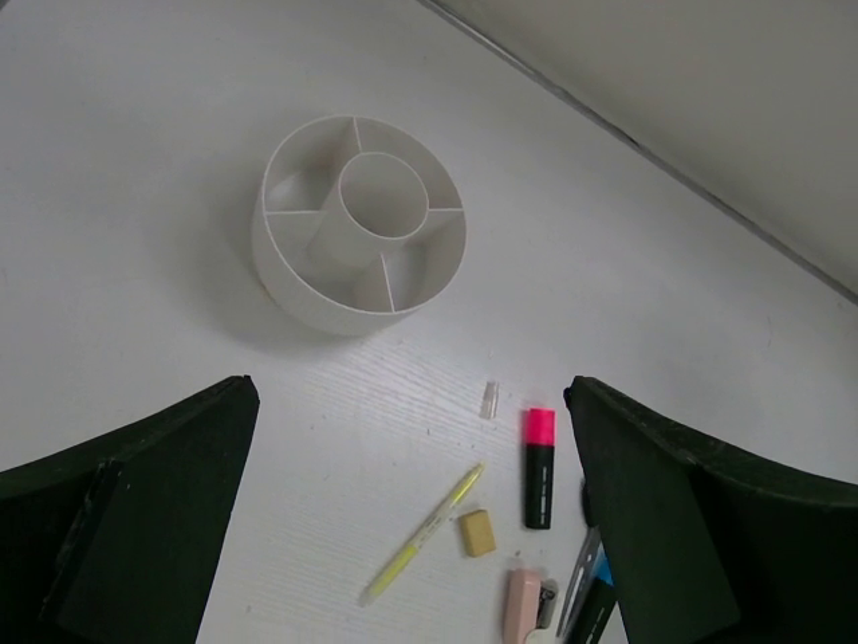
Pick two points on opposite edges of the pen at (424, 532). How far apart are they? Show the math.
True size ~ 14.4 cm
Opposite edges: (362, 604), (483, 465)
Size in pixels = sqrt((483 - 362)**2 + (604 - 465)**2) = 184 px
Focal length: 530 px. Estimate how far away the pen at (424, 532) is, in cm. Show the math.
Depth = focal length * true size / size in pixels = 530 * 14.4 / 184 = 41.5 cm
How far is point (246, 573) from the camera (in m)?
0.359
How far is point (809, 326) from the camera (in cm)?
71.3
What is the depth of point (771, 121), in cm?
59.1
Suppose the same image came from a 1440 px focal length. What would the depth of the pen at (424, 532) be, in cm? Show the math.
Depth = focal length * true size / size in pixels = 1440 * 14.4 / 184 = 112.7 cm
